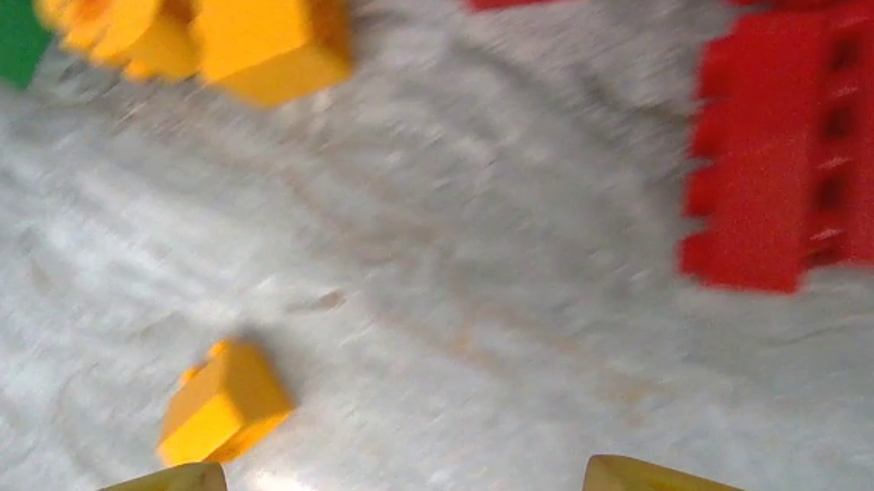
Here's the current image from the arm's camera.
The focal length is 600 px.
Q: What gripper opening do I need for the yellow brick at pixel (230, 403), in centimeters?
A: About 4.4 cm
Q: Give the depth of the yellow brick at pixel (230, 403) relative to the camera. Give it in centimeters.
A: About 18.4 cm
